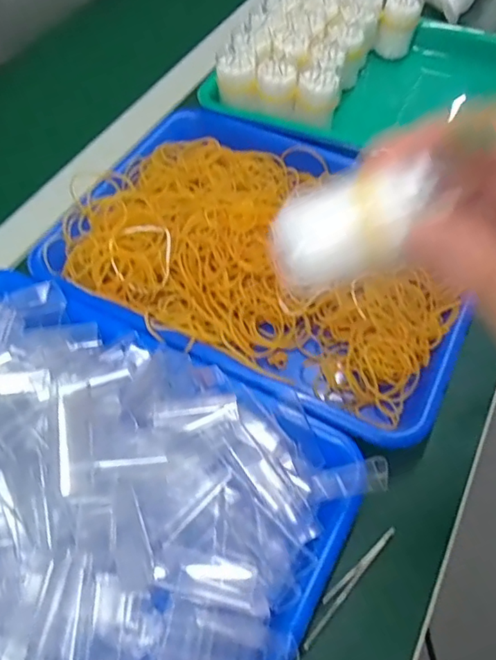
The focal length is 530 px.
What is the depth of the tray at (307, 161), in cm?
44.1
